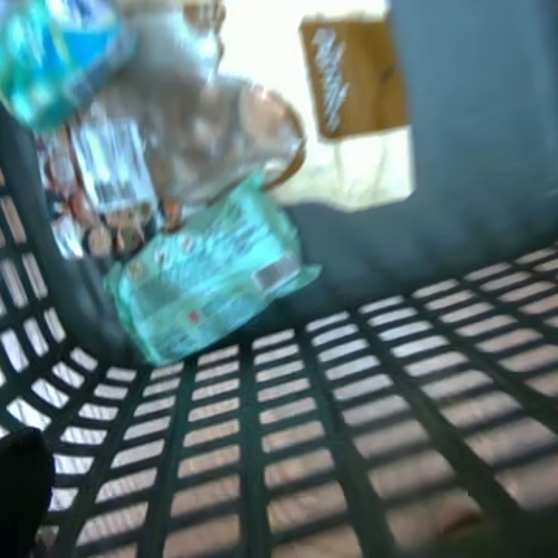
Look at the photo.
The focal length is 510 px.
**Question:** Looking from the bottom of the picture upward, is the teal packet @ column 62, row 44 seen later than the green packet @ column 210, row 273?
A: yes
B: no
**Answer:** A

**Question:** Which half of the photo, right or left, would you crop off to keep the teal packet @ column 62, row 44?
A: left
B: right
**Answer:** B

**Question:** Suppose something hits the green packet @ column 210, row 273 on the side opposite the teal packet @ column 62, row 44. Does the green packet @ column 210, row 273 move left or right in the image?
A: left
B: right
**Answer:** A

